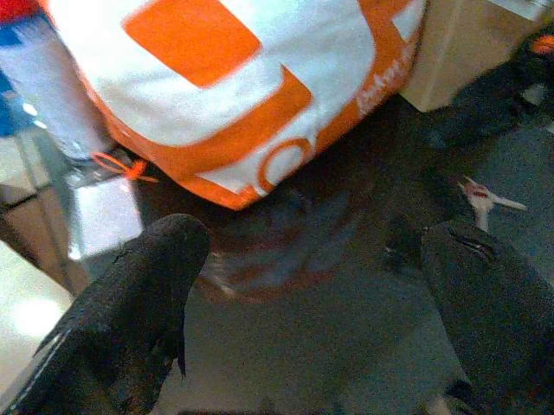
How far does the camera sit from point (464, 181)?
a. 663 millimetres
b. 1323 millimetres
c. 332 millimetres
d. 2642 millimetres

c. 332 millimetres

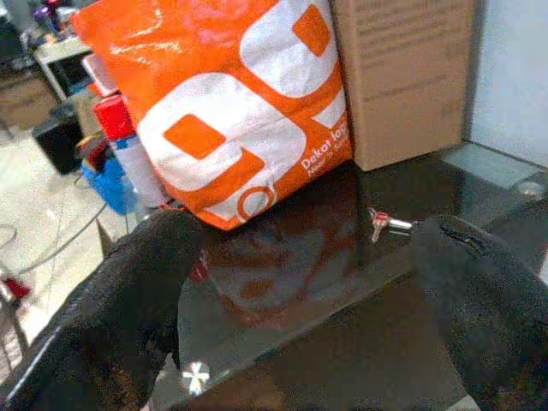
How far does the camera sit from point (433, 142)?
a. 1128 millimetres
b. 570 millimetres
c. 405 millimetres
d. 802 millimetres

b. 570 millimetres

